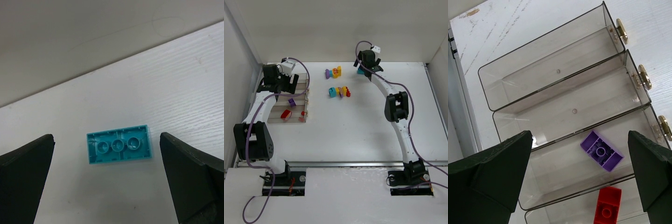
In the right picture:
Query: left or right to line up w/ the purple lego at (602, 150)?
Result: Right, judging by the image.
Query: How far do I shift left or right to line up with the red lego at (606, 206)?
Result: Best guess: 3.6 cm right.
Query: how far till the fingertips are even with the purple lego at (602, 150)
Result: I'd say 4.7 cm.
